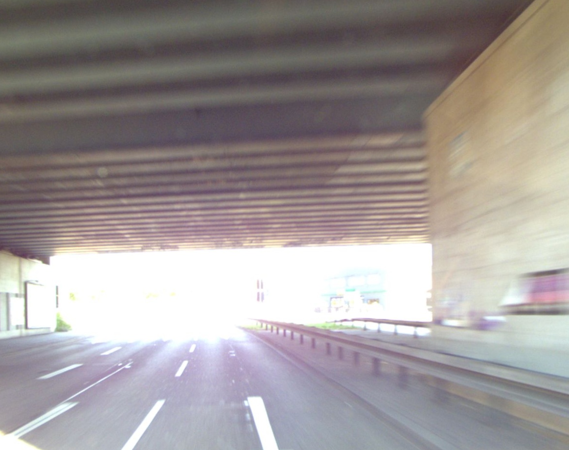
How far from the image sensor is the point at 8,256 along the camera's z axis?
22031mm

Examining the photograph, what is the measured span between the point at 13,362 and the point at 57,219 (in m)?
5.54

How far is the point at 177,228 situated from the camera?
19.3m

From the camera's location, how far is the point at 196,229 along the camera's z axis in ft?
63.7

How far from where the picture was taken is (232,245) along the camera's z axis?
80.4 ft

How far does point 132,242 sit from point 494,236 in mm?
19317

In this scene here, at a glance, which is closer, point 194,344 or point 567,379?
point 567,379

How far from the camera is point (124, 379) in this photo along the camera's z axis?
10.2 meters

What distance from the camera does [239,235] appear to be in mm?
21464

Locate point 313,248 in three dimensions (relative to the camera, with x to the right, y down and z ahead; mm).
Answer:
(1442, 1440, 26661)

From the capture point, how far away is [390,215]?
17.6 m

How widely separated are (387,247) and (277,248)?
630 cm

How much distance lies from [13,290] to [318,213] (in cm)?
1696

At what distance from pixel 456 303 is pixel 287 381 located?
14.9 feet

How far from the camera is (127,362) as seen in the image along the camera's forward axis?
44.6ft

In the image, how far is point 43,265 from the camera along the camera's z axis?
86.6ft

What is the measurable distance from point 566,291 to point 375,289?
64462 mm

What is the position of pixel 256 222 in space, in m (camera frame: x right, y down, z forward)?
(-1.29, -0.07, 18.31)

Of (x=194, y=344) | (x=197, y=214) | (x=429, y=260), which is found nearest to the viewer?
(x=429, y=260)

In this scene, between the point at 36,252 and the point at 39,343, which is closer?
the point at 39,343

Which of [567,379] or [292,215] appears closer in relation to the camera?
[567,379]

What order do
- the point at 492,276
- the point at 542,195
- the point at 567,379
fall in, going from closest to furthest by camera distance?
the point at 567,379, the point at 542,195, the point at 492,276

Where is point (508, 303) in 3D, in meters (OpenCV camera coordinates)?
(2.63, 0.98, 5.69)
